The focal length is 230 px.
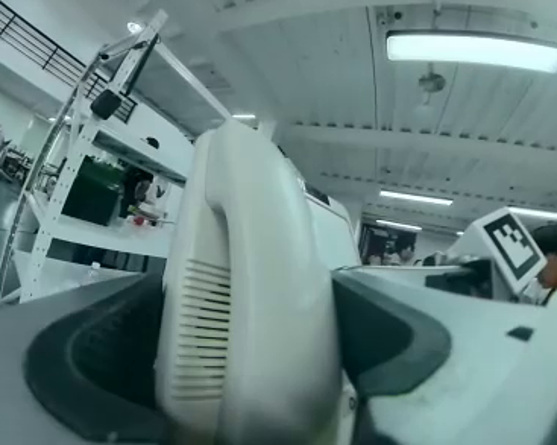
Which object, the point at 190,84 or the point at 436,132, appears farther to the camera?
the point at 436,132

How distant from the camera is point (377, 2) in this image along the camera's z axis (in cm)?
92.5

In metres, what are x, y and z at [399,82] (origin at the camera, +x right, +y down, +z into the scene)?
(1.206, -1.235, 1.804)

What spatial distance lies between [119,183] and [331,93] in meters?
2.279

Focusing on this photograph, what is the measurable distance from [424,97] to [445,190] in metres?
2.746

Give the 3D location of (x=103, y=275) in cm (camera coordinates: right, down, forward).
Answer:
(-107.2, 39.9, 123.5)

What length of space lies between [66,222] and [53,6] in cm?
673.1

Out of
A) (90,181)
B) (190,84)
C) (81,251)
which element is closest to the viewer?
(90,181)

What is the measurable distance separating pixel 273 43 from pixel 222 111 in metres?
1.158

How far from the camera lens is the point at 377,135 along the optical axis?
8.901ft

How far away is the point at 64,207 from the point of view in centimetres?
72.8

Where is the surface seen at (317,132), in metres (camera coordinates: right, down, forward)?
(0.577, -1.216, 3.010)

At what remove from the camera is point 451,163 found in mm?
2956

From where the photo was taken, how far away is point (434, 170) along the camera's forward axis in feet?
10.943

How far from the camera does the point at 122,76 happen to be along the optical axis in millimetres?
595

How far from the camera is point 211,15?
1349mm

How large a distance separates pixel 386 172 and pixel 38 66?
8.400 m

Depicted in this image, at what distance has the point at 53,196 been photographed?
546 millimetres

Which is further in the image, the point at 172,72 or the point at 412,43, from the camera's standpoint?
the point at 412,43

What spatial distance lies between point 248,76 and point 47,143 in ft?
6.462

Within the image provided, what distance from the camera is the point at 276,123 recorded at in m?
2.697

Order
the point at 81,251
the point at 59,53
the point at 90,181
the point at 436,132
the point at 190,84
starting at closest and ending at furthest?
1. the point at 90,181
2. the point at 190,84
3. the point at 81,251
4. the point at 436,132
5. the point at 59,53

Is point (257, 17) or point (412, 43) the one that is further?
point (257, 17)
